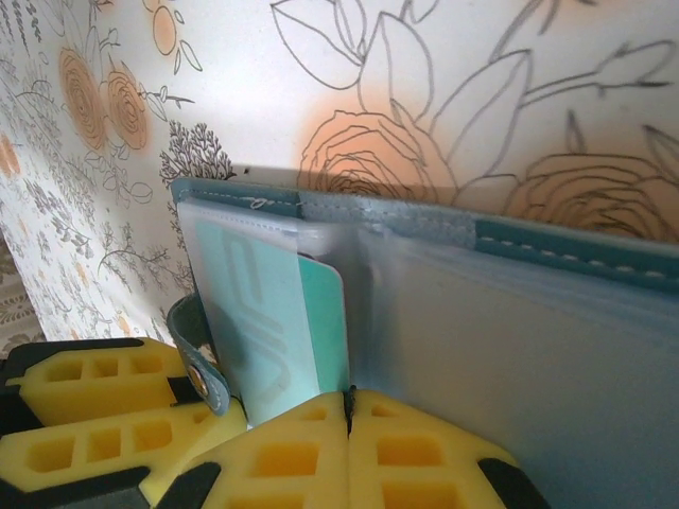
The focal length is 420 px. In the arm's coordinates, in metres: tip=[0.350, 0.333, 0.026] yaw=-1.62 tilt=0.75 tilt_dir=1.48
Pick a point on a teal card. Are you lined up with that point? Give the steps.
Teal card: pixel (321, 329)
Going straight down, the gripper lands at: (380, 384)
Offset right in the picture ≈ -0.006 m
Offset up in the picture ≈ 0.020 m
Picture right, in the arm's axes = (cos(yaw), sin(yaw)) = (cos(-1.62), sin(-1.62)) = (-0.049, -0.999)
Picture up, in the arm's axes = (-sin(yaw), cos(yaw)) = (0.999, -0.049)
Move = offset right * picture right + offset up * picture up = -0.006 * (-0.049, -0.999) + 0.020 * (0.999, -0.049) = (0.020, 0.005) m
New position = tip + move = (0.350, 0.333) + (0.020, 0.005) = (0.370, 0.338) m
Distance to move = sqrt(0.020^2 + 0.005^2) = 0.021 m
Lined up (within 0.02 m)? 0.021 >= 0.02, so no
